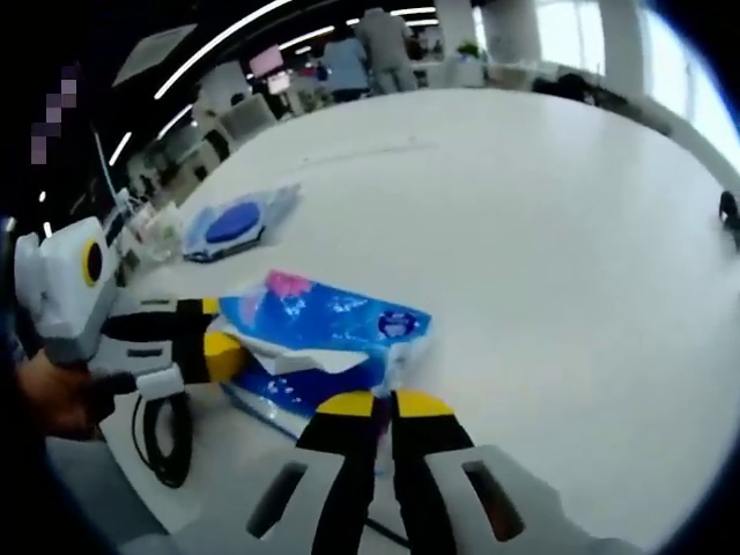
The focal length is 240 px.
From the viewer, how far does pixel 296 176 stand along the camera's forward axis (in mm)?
370

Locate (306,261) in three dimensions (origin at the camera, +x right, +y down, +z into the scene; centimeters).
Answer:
(-7.1, -1.9, 22.7)

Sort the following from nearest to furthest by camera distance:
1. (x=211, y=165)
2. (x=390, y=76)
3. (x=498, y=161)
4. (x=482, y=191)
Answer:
(x=482, y=191)
(x=498, y=161)
(x=390, y=76)
(x=211, y=165)

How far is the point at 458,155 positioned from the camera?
29.8 cm

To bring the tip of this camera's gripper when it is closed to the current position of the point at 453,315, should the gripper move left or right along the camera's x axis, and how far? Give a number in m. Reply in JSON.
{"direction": "right", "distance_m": 0.039}

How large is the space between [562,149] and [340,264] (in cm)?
39.4

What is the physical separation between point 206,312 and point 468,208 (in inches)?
9.65

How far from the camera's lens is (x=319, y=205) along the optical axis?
28.6cm

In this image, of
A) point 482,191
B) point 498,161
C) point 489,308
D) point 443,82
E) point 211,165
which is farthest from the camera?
point 211,165

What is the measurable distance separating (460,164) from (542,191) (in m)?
0.112

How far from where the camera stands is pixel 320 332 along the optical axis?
149mm

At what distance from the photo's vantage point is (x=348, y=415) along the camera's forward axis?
0.081 meters

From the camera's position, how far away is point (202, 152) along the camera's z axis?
2.776 metres

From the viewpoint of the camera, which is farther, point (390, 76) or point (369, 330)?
point (390, 76)

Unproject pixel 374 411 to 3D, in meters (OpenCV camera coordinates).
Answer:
(-0.003, 0.049, 0.084)

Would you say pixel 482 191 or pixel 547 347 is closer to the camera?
pixel 547 347

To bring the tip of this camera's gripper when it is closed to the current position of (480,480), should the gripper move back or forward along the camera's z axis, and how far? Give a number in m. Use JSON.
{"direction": "back", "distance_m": 0.079}

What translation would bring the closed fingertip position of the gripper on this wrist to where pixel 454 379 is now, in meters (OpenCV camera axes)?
(0.034, 0.004, 0.008)

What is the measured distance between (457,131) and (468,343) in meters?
0.380

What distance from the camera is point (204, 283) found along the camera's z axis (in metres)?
0.254

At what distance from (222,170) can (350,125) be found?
0.457 meters

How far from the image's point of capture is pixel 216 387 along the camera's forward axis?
0.163m

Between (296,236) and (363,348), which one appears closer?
(363,348)

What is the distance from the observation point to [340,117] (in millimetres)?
594

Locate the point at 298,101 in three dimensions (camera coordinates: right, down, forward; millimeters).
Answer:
(-1344, -2969, 3056)

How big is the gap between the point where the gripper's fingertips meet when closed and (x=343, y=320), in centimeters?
5.2
